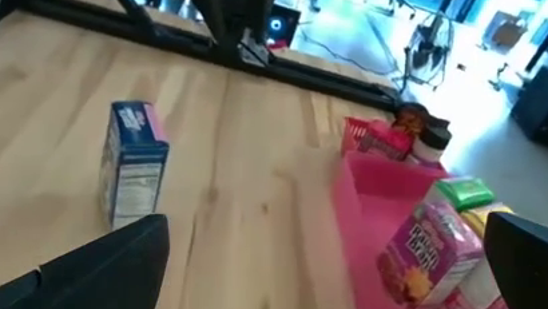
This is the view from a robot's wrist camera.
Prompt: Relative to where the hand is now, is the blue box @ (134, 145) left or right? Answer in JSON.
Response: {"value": "left"}

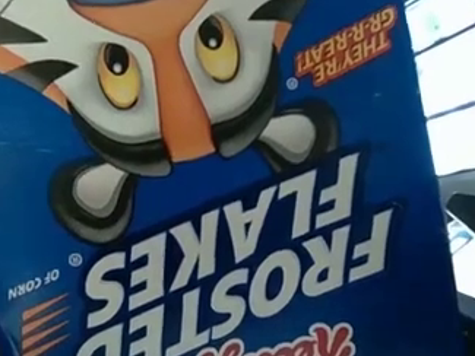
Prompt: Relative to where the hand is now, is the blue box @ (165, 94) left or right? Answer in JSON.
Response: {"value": "left"}

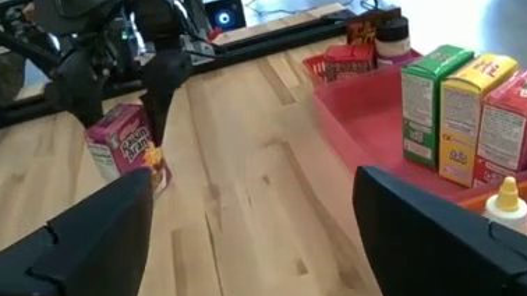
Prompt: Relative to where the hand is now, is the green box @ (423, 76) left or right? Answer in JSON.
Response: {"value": "right"}

